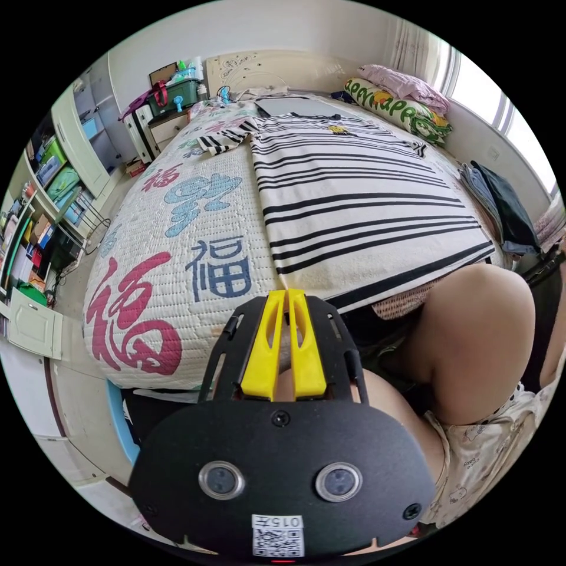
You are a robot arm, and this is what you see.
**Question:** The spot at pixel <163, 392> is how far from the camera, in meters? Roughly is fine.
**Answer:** Roughly 0.35 meters.

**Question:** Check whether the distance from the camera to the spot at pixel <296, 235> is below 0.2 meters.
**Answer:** no

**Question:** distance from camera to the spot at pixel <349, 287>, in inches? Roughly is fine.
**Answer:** I'd estimate 9 inches.

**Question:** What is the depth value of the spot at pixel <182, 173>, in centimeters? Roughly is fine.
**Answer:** Maybe 37 centimeters.

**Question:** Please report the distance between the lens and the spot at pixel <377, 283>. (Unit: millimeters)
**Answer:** It's about 228 millimeters away.

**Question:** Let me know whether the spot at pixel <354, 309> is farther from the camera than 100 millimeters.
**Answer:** yes

